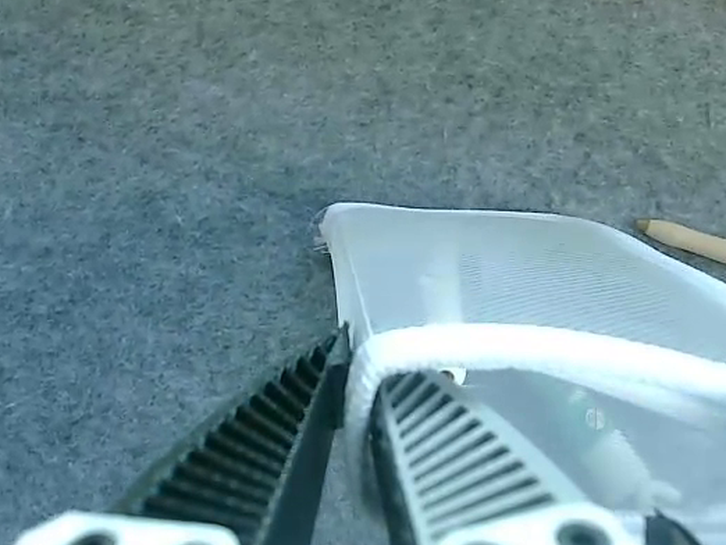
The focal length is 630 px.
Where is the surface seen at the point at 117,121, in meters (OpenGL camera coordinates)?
(-0.131, 0.081, -0.336)

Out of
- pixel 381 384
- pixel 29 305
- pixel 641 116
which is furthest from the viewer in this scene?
pixel 641 116

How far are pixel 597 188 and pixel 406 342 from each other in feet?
0.758

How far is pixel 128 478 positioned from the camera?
0.265 metres

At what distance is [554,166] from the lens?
320mm

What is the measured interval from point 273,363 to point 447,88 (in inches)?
6.88

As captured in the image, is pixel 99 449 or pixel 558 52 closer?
pixel 99 449

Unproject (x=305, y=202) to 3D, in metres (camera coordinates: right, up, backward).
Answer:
(-0.029, 0.035, -0.314)

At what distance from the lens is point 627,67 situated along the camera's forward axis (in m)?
0.343

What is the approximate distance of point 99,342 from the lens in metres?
0.288

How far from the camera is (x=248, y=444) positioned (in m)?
0.102

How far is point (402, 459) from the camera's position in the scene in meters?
0.099

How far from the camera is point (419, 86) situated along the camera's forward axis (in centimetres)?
34.0

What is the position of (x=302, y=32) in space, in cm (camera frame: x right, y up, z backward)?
(-3.5, 13.7, -35.7)

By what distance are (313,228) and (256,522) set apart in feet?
0.754

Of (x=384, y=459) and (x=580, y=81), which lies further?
(x=580, y=81)

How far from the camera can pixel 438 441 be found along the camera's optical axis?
10.2 cm

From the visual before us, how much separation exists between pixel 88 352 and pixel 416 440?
0.227 m

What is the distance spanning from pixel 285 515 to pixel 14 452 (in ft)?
0.748

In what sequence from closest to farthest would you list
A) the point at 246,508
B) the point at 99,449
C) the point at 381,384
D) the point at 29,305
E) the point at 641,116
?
1. the point at 246,508
2. the point at 381,384
3. the point at 99,449
4. the point at 29,305
5. the point at 641,116

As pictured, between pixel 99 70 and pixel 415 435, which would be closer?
pixel 415 435

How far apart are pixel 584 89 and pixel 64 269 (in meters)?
0.282

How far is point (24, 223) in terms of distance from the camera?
313mm
